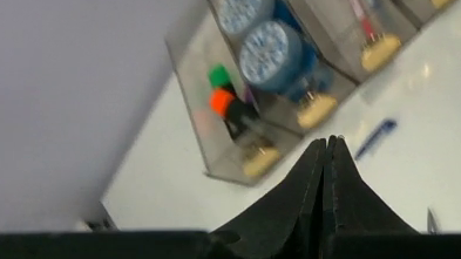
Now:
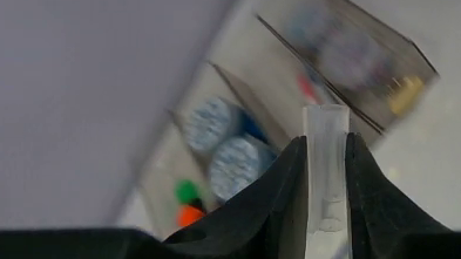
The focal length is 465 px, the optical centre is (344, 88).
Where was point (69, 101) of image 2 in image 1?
out of view
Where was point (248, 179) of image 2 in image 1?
[277, 64]
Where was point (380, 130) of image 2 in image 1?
[418, 25]
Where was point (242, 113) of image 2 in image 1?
out of view
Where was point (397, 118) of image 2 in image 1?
[437, 12]
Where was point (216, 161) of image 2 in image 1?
[247, 43]
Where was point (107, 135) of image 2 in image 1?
[144, 15]
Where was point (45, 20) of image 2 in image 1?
out of view
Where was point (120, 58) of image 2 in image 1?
out of view
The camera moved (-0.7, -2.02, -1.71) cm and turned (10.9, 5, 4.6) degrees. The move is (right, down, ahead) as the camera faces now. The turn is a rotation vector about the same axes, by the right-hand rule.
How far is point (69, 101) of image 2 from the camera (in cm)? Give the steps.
Match in image 1: out of view, so can't triangulate
Depth ~ 56.5 cm
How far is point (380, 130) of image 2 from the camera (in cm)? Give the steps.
Match in image 1: (418, 25)
Lens distortion: small
With the camera's turn undone = (418, 25) rotated by (-10.9, -5, -4.6) degrees = (375, 110)
Shift in y = 110 - 130 = -20 px
Pixels from centre = 110 - 88 = 22 px
Depth = (focal length * move down - pixels from centre * move ahead) / shift = (465 * (-2.02) - 22 * (-1.71)) / (-20) = (-939.3 - (-37.62)) / (-20) = -901.68 / (-20) = 45.1 cm
